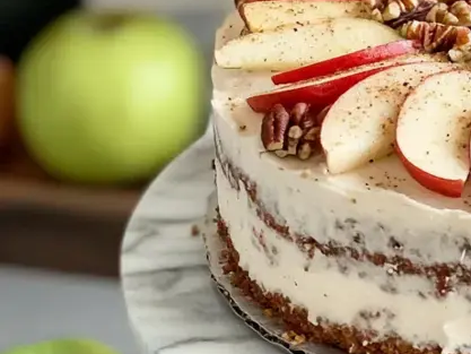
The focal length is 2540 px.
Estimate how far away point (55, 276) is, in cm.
126.6
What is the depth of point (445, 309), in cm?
84.8
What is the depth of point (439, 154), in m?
0.840
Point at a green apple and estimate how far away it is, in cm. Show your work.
Location: (108, 96)
Edge pixels: (18, 122), (202, 68)
Span in the image = √((202 − 18)² + (122 − 68)²) = 192 px
Physical span ≈ 9.2 cm
Distance from the camera = focal length × physical span ÷ span in the image = 2540 × 9.2 ÷ 192 = 121.7 cm
